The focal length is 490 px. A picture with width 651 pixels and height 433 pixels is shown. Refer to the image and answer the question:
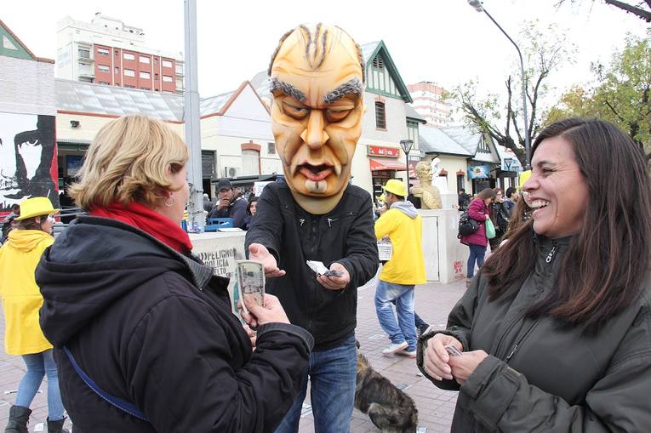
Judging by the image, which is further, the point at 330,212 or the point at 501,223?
the point at 501,223

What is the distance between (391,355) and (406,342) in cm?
23

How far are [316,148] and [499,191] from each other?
8170mm

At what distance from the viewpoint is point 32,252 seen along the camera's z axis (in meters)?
3.82

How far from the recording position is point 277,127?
2750 millimetres

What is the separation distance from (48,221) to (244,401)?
3370 mm

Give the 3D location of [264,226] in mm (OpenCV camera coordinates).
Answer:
(-313, 52, 2510)

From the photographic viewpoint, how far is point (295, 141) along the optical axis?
272 centimetres

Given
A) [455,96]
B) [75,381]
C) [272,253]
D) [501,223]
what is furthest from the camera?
[455,96]

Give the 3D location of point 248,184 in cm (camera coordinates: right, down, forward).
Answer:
(-252, -105, 1600)

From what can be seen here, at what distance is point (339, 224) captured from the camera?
8.62ft

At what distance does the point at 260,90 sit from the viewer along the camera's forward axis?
2770 centimetres

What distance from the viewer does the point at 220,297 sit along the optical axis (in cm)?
157

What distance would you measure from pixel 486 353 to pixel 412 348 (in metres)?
4.29

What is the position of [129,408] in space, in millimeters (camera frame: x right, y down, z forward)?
(-519, 510, 1302)

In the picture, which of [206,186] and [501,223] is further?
[206,186]

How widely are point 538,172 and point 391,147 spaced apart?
84.7 feet

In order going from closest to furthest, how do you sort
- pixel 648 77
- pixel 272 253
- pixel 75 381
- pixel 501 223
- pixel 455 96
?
pixel 75 381 → pixel 272 253 → pixel 501 223 → pixel 648 77 → pixel 455 96

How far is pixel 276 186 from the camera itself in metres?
2.72

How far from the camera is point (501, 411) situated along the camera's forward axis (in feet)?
4.76

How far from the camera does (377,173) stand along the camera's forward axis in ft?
86.4

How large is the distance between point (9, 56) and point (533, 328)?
18.1 m

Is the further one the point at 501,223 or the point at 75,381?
the point at 501,223
